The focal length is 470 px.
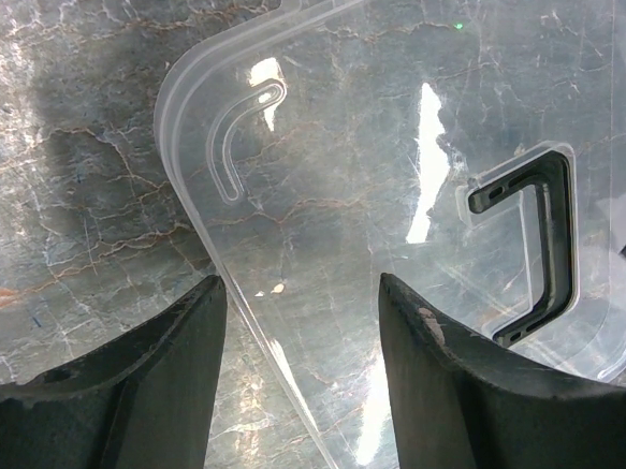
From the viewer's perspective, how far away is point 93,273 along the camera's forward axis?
0.453ft

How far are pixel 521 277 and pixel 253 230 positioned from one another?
0.431 feet

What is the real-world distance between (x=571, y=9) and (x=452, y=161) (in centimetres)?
6.7

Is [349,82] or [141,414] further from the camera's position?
[349,82]

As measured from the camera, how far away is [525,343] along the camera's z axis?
236 mm

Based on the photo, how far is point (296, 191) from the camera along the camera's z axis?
0.499 ft

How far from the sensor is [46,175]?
12.2 centimetres

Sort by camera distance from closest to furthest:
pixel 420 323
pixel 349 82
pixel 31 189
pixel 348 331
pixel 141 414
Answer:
pixel 141 414 → pixel 420 323 → pixel 31 189 → pixel 349 82 → pixel 348 331

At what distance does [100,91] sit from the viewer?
0.119 metres

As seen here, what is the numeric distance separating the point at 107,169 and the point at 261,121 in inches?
1.79

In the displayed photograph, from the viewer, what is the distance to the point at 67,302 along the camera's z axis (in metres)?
0.139

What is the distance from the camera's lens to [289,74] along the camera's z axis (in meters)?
0.135

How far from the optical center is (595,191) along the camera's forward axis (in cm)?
20.8

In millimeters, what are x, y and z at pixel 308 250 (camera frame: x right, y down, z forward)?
(-2, 6, 164)

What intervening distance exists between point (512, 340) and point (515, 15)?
13.9 centimetres

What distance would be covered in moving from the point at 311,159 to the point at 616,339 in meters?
0.228

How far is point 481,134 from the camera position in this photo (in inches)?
6.72

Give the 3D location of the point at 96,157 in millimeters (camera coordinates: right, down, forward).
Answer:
(-59, -21, 125)

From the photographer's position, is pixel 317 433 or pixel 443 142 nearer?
pixel 443 142

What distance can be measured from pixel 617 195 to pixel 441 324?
0.165m

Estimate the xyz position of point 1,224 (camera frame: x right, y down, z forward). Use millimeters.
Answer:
(-84, -3, 123)

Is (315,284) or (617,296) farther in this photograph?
(617,296)

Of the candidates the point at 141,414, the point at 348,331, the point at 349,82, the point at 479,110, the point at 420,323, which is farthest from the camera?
the point at 348,331
